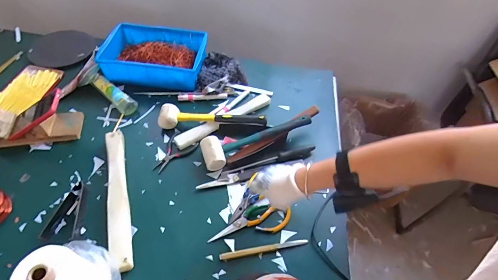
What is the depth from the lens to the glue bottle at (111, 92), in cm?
82.8
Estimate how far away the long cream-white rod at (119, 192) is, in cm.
63.5
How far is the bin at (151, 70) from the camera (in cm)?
90.1
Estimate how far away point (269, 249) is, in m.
0.60
